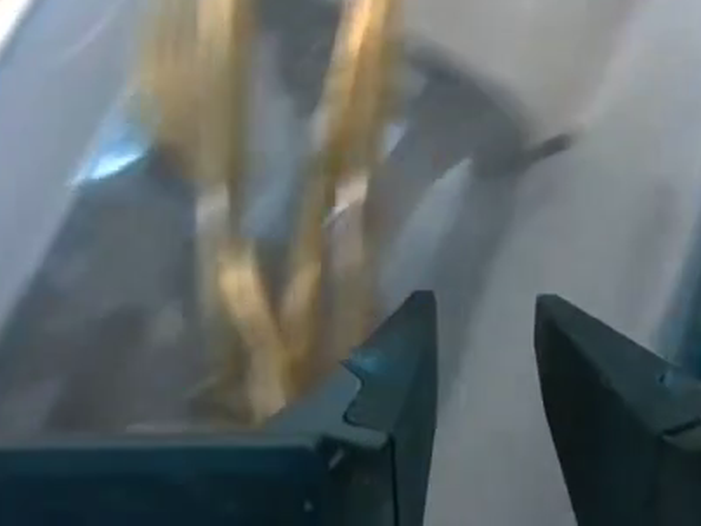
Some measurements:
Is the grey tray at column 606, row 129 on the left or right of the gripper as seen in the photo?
right
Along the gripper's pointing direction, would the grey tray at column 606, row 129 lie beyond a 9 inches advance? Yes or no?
no
